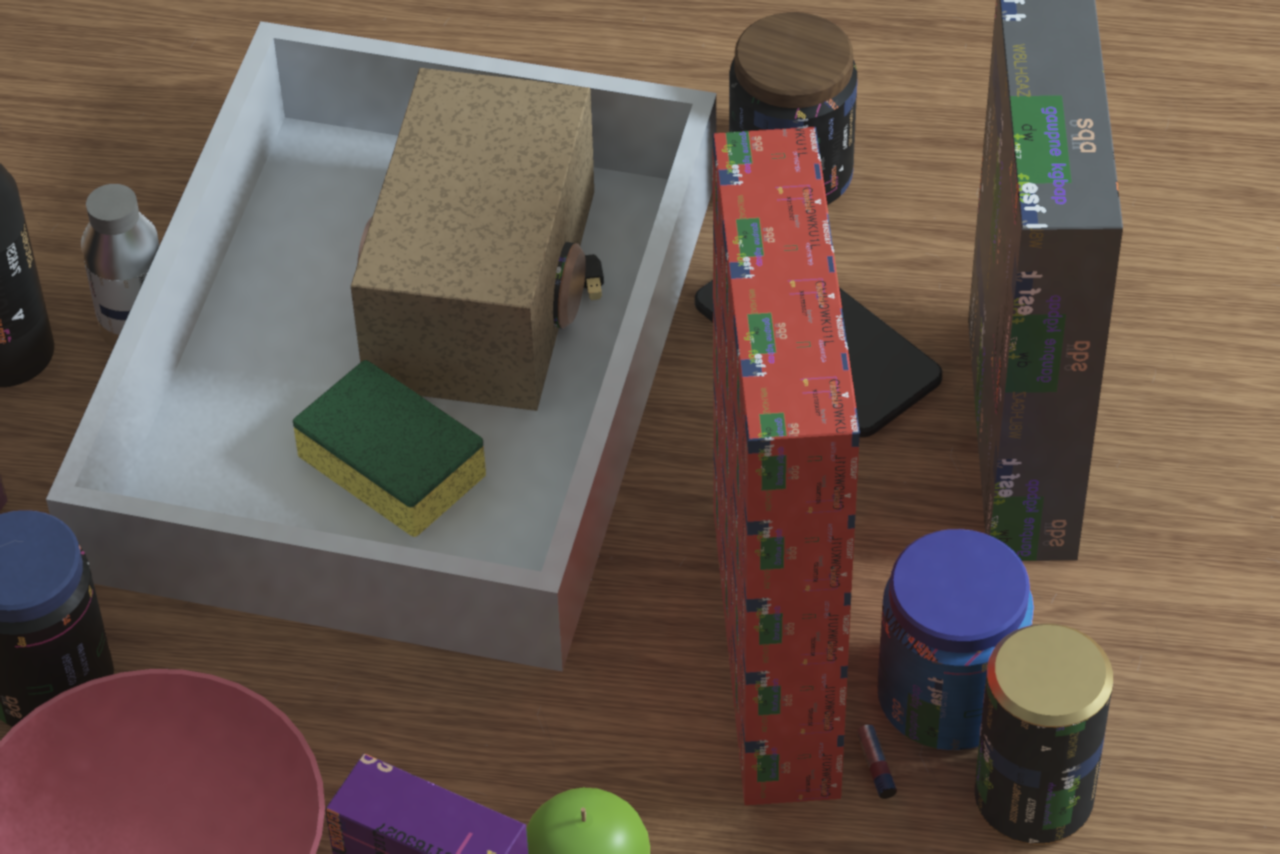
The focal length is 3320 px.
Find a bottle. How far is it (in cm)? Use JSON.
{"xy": [116, 255], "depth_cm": 199.0}
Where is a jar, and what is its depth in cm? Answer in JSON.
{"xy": [798, 87], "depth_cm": 203.3}
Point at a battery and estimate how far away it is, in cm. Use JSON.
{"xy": [876, 761], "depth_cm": 183.7}
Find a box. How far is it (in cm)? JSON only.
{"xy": [1042, 273], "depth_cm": 174.3}
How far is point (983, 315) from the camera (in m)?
1.946
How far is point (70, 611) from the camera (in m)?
1.801
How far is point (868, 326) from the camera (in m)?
2.043
